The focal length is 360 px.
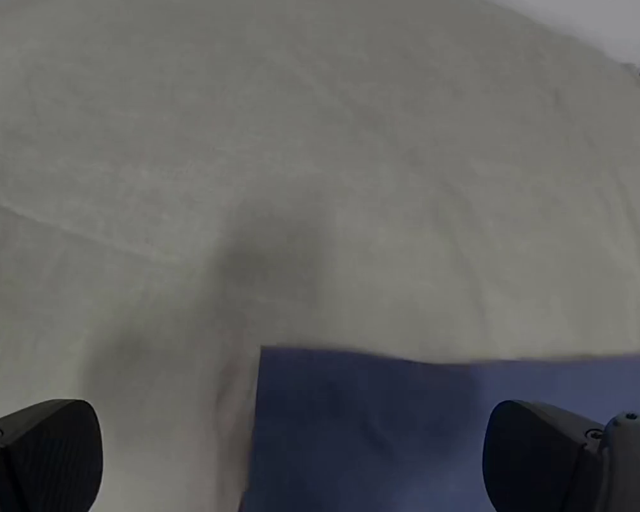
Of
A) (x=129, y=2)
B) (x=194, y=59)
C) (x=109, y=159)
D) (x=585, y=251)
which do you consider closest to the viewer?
(x=109, y=159)

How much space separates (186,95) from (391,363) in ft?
0.676

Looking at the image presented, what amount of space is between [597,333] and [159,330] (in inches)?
9.22

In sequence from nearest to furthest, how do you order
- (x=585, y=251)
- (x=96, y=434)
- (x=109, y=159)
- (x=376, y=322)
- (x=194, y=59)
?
(x=96, y=434)
(x=376, y=322)
(x=109, y=159)
(x=585, y=251)
(x=194, y=59)

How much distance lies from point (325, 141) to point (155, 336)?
0.145 m

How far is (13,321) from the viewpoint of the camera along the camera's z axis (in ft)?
0.402

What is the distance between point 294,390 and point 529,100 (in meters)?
0.355

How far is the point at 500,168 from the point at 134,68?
28.0cm

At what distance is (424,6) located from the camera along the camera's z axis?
16.90 inches

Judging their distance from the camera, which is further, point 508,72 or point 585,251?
point 508,72

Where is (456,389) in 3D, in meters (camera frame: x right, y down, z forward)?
(0.060, 0.059, 0.146)

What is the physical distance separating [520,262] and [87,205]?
0.239 meters

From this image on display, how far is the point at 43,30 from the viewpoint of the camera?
25.3 centimetres

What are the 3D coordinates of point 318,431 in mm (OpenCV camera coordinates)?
(0, 67, 129)

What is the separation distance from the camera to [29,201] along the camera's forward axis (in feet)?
0.505

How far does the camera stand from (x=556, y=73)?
394 millimetres

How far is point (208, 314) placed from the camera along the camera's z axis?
0.146 metres

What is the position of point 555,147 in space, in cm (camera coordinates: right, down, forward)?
(21.0, -9.1, 26.8)

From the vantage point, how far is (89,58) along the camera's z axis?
22.9cm

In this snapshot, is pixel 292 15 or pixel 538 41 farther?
pixel 538 41

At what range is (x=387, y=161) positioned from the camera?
0.211 meters

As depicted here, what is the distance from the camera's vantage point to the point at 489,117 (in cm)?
26.6

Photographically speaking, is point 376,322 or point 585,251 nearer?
point 376,322
